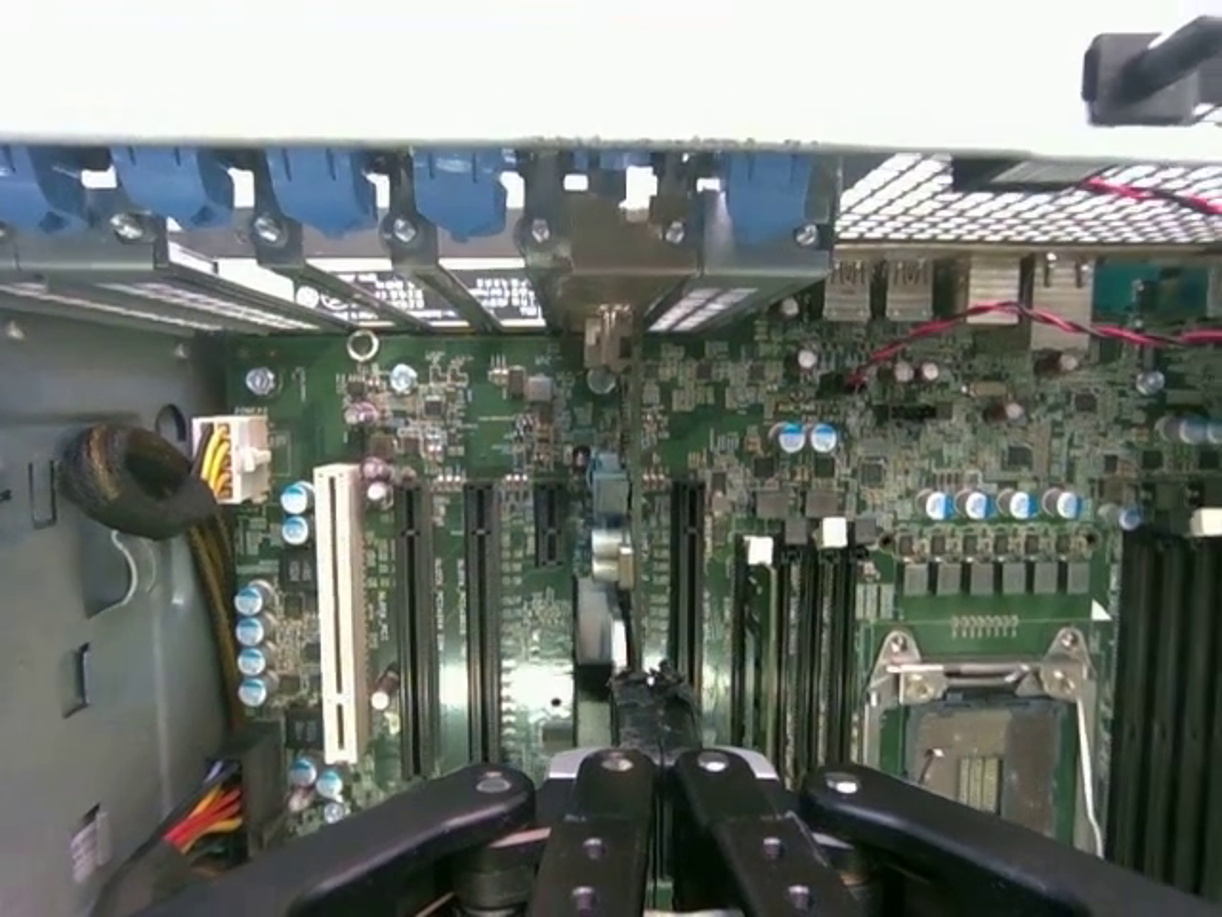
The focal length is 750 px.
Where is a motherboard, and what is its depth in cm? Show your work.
Pixel: (863, 545)
Endpoints: (237, 541), (1119, 562)
Size in the image = √((1119 − 237)² + (562 − 541)²) = 882 px
Actual size ≈ 27.2 cm
Distance from the camera = focal length × actual size / size in the image = 750 × 27.2 / 882 = 23.1 cm
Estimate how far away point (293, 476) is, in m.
0.221
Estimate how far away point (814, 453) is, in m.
0.228
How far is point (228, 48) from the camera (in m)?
0.070
